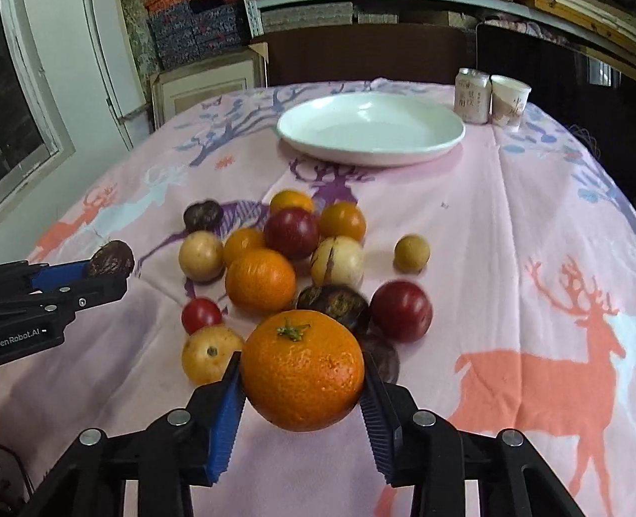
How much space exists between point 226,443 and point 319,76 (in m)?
1.353

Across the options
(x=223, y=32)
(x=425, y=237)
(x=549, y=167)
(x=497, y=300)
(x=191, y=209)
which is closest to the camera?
(x=497, y=300)

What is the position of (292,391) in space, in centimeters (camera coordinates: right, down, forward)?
(-0.8, 4.1, 8.8)

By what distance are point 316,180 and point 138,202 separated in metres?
0.237

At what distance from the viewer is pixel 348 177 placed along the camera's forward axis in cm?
33.2

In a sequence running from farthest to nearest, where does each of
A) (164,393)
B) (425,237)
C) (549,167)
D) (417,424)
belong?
1. (549,167)
2. (425,237)
3. (164,393)
4. (417,424)

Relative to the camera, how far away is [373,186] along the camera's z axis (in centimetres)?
31.3

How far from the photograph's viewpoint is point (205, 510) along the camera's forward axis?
0.377 ft

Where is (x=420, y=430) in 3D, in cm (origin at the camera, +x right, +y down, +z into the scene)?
(2.7, 4.3, 6.7)

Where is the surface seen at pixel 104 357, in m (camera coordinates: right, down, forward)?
(-0.172, 0.077, 0.195)

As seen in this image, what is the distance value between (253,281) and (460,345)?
0.453 feet

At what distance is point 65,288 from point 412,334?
0.203 meters

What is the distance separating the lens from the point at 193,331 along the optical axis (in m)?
0.188

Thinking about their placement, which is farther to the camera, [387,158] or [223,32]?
[223,32]

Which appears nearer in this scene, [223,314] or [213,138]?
[223,314]

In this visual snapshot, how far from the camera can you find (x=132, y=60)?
1.119 meters

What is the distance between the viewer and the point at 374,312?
18.0 centimetres

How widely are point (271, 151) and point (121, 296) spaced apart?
29.4 cm

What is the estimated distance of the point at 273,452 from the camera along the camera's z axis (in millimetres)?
141

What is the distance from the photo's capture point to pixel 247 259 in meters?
0.194

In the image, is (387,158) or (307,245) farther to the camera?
(387,158)

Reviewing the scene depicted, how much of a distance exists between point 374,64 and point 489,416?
1278mm

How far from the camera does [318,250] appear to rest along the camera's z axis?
214 mm
